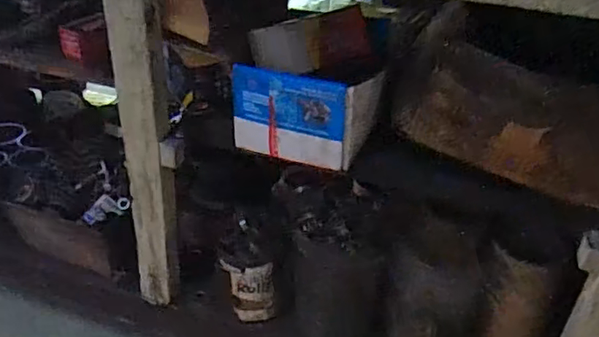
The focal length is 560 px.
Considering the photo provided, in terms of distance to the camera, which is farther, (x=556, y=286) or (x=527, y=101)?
(x=556, y=286)

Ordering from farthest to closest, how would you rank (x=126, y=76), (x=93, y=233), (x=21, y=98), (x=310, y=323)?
(x=21, y=98)
(x=93, y=233)
(x=310, y=323)
(x=126, y=76)

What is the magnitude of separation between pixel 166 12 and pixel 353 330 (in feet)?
2.054

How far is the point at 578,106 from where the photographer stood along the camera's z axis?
0.683 metres

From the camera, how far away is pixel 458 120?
766 mm

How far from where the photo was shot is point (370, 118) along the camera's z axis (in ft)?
2.855

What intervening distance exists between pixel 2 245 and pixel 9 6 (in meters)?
0.553

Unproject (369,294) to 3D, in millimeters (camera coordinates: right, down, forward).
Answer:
(125, 227, 1002)

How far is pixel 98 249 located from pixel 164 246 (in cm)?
22.4

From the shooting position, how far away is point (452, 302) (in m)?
0.972

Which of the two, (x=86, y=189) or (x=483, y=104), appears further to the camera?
(x=86, y=189)

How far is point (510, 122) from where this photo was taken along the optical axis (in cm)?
72.4

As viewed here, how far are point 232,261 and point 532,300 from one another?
1.672ft

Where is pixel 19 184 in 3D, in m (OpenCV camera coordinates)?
(-0.567, 0.033, 1.127)

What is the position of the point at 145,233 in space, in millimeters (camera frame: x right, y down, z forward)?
(-277, 116, 1003)

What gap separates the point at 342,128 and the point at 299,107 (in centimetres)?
7.0

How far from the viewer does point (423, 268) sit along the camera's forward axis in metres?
0.983

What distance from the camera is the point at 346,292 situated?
3.289 ft

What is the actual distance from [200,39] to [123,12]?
114 mm

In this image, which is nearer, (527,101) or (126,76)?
(527,101)

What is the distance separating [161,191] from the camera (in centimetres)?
93.5

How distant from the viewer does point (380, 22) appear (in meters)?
0.993

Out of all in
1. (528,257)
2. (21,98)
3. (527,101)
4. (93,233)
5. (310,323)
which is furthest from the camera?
(21,98)
